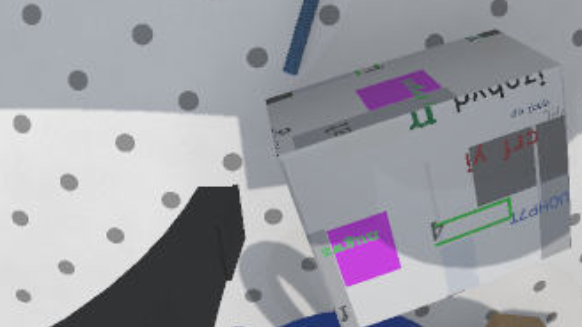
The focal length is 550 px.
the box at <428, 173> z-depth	111 millimeters
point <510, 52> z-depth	117 millimeters
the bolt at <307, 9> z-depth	123 millimeters
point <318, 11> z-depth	127 millimeters
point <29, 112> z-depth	130 millimeters
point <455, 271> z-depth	123 millimeters
